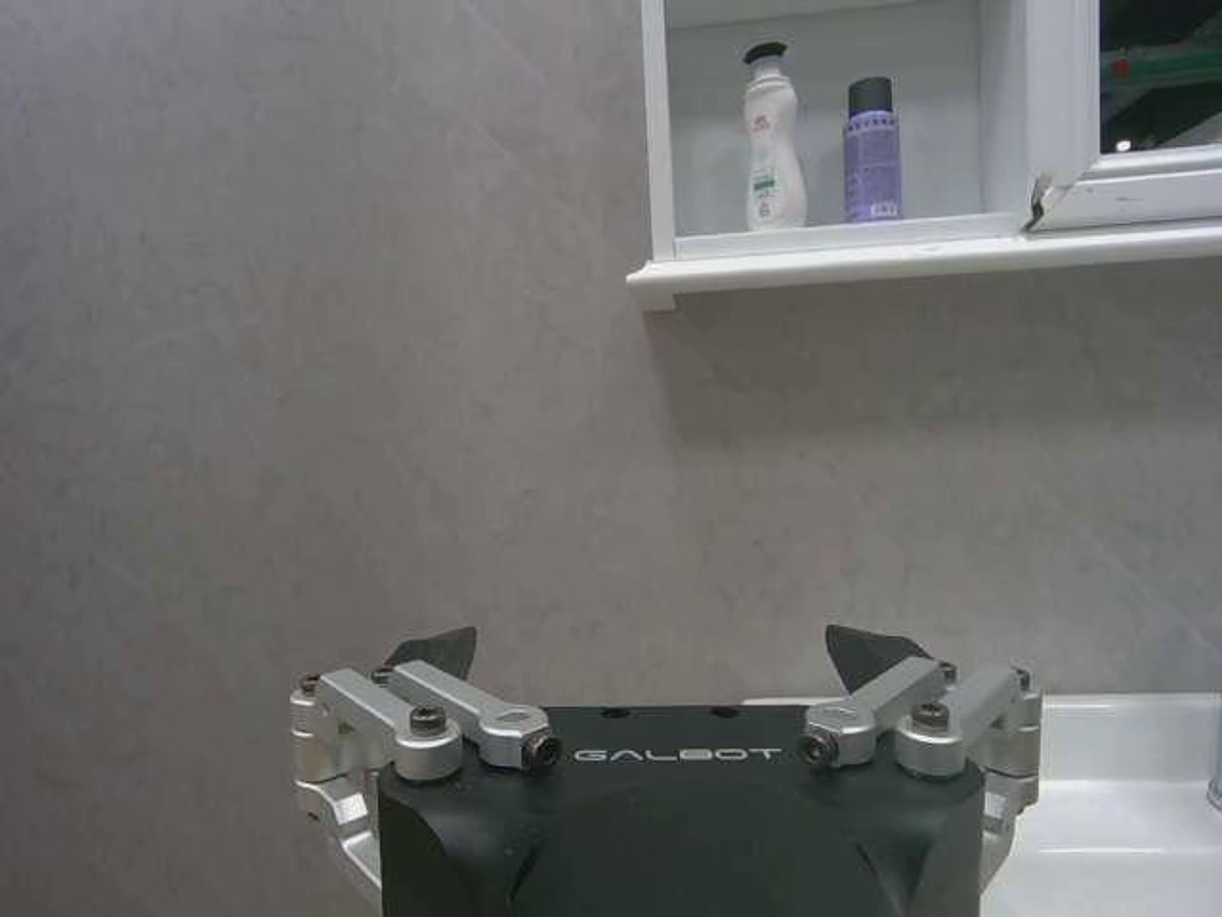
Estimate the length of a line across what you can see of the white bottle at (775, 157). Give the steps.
True size ≈ 14.4 cm
Opposite edges: (773, 42), (777, 228)
Size in pixels = √((777 - 773)² + (228 - 42)²) = 186 px
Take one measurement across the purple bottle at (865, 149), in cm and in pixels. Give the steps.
True size ≈ 4.1 cm
Opposite edges: (845, 150), (898, 148)
Size in pixels = √((898 - 845)² + (150 - 148)²) = 53 px
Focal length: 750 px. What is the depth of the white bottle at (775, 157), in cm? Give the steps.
Depth = focal length × true size / size in pixels = 750 × 14.4 / 186 = 58.1 cm
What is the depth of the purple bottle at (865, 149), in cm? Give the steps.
Depth = focal length × true size / size in pixels = 750 × 4.1 / 53 = 58.0 cm
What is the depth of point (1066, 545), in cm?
65.6
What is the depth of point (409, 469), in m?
0.727
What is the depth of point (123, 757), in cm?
79.6
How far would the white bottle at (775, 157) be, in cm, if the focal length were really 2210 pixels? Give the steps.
Depth = focal length × true size / size in pixels = 2210 × 14.4 / 186 = 171.1 cm
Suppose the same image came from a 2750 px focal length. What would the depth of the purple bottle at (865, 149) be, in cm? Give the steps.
Depth = focal length × true size / size in pixels = 2750 × 4.1 / 53 = 212.7 cm
